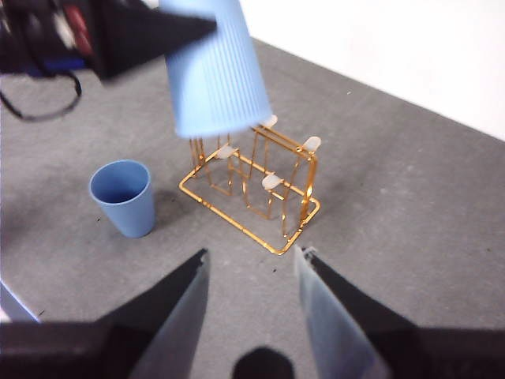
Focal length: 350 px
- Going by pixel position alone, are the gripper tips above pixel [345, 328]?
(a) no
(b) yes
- b
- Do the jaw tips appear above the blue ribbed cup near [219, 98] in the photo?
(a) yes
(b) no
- b
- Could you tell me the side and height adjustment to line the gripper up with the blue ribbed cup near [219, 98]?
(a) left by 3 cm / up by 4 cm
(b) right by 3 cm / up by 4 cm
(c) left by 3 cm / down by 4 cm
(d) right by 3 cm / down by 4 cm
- a
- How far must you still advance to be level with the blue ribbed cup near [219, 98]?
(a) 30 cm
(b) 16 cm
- b
